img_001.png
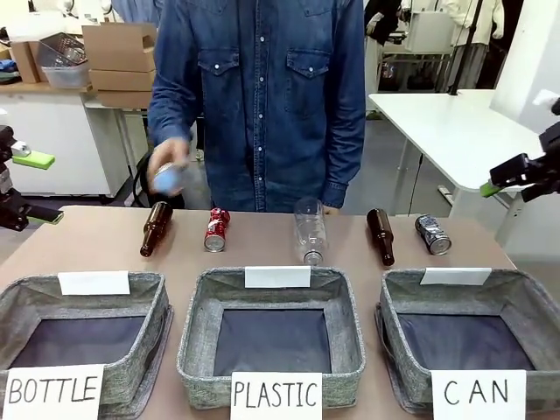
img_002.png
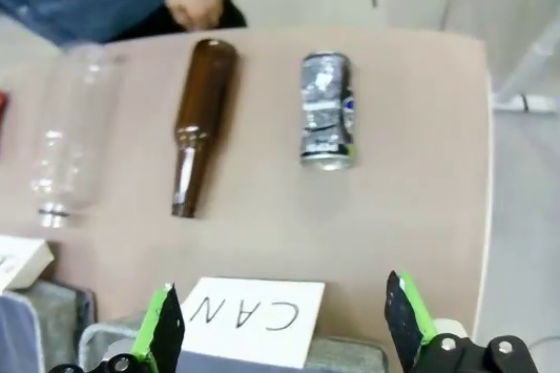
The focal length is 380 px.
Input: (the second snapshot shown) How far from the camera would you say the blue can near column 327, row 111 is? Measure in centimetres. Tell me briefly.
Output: It's roughly 34.8 cm from the lens.
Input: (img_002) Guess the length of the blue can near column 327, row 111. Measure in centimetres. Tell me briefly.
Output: I make the blue can near column 327, row 111 about 11.7 cm.
